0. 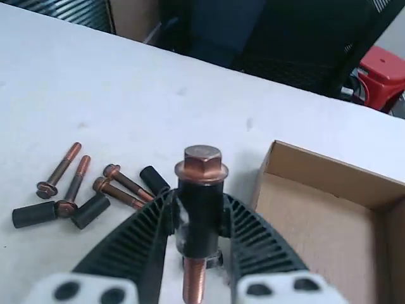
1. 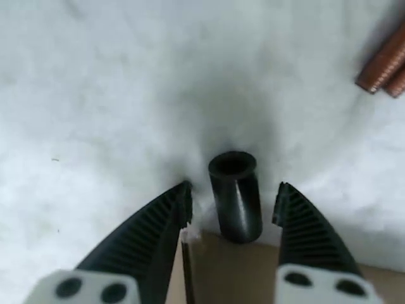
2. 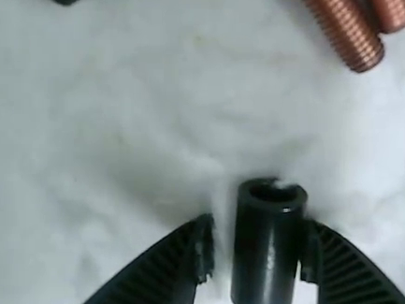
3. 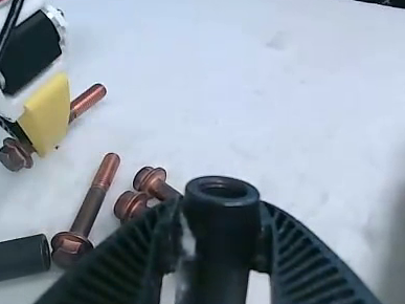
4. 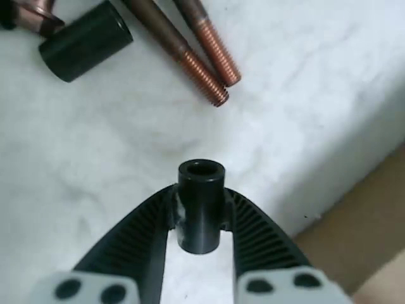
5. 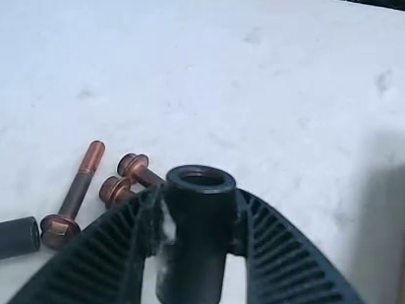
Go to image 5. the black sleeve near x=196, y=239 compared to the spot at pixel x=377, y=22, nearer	the black sleeve near x=196, y=239
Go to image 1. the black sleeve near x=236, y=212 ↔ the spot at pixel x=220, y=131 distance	37 millimetres
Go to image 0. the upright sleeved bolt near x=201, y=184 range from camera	115 millimetres
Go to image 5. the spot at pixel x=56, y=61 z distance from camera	348 millimetres
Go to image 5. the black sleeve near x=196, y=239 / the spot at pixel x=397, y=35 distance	325 millimetres
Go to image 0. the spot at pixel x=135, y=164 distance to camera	336 millimetres
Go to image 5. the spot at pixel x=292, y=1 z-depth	418 millimetres
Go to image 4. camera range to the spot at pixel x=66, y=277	76 millimetres
